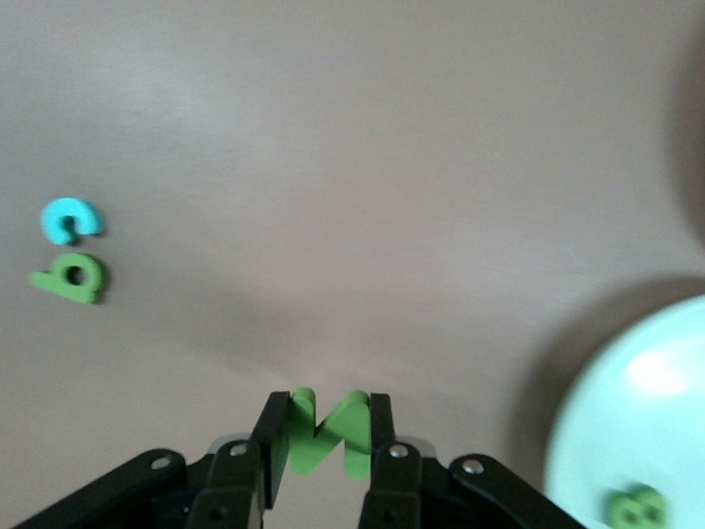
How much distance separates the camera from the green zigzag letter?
Around 15.9 cm.

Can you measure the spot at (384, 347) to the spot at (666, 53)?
Somewhere around 21.6 cm.

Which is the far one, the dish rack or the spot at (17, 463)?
No dish rack in view, so I can't say.

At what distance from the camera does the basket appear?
I don't see any basket in this image.

